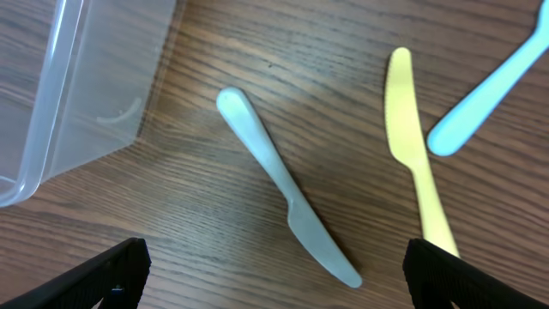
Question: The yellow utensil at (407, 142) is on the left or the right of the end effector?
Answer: right

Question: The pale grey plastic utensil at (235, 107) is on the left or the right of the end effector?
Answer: left

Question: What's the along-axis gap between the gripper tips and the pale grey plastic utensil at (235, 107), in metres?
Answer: approx. 0.114 m

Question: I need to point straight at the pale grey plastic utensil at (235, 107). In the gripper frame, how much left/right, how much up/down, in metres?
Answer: left: 0.026 m, up: 0.020 m

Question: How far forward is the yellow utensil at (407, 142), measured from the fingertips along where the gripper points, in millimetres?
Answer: approx. 105 mm

